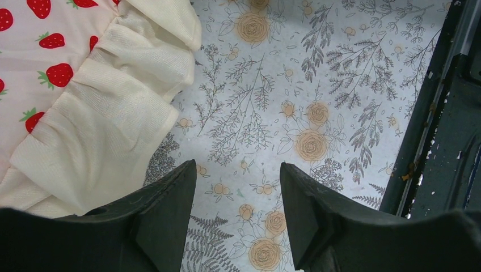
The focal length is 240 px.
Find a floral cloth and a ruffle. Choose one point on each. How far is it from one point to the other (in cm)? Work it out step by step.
Floral cloth: pixel (299, 98), depth ≈ 31.4 cm
Ruffle: pixel (79, 161), depth ≈ 14.9 cm
Offset across the image ≈ 18.7 cm
Depth offset = 31.4 − 14.9 = 16.5 cm
Straight-line distance = √(offset across the image² + depth offset²) = √(18.7² + 16.5²) = 24.9 cm
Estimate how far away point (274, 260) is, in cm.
29.9
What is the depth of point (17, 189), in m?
0.148
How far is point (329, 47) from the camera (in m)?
0.319
